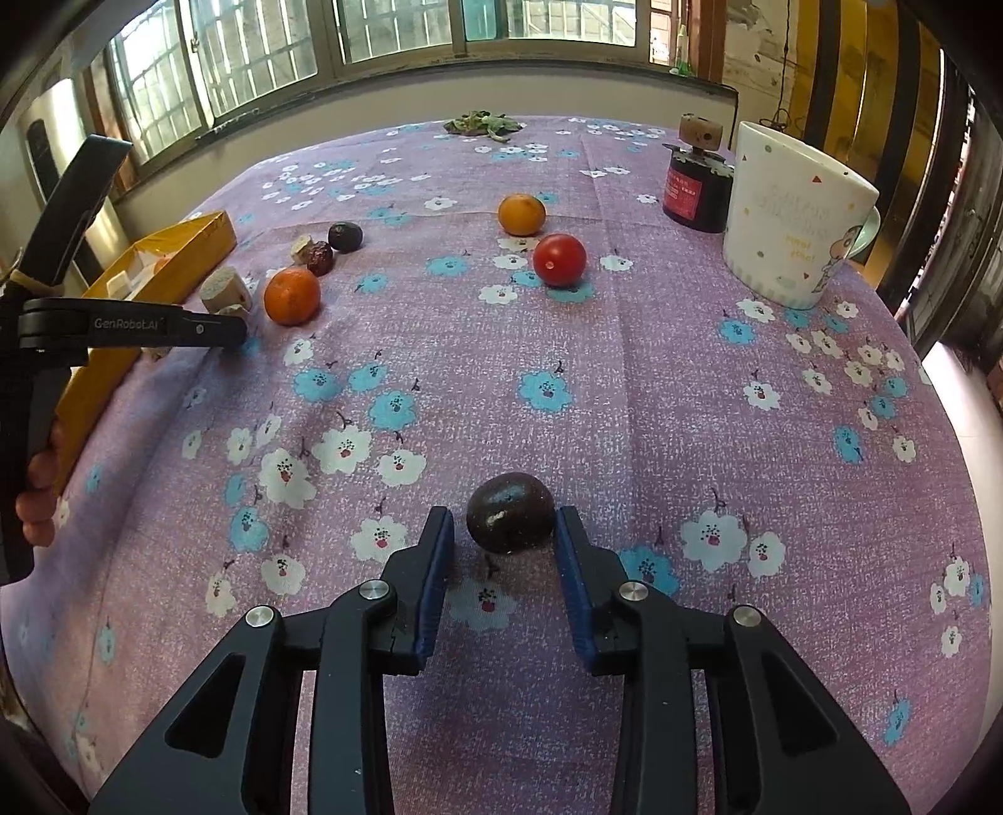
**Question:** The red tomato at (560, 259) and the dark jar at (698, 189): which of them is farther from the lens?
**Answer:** The dark jar

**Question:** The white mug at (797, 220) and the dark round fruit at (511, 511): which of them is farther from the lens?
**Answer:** The white mug

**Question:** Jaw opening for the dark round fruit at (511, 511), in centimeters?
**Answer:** 2.8 cm

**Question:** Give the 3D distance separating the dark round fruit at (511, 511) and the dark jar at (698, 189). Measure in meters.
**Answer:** 0.271 m

